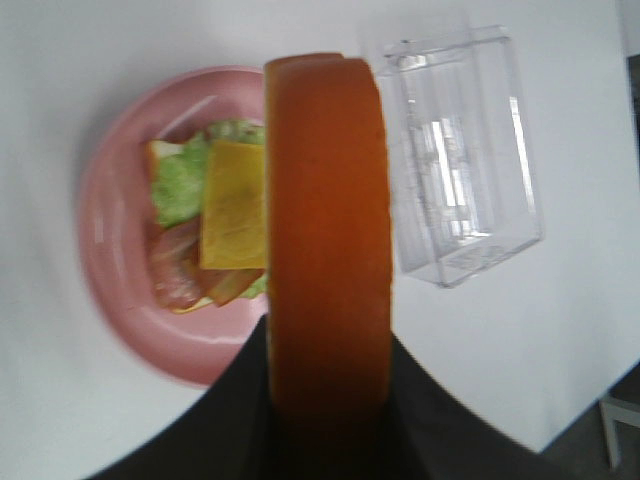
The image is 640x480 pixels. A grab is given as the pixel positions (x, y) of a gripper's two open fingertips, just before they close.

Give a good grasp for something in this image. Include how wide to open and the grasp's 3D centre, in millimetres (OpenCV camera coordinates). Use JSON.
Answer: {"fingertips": [[475, 287], [478, 222]], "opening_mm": 59, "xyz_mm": [144, 33, 448]}

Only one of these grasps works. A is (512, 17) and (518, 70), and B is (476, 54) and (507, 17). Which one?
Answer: B

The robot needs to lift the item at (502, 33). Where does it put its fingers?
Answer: [[493, 18], [500, 72]]

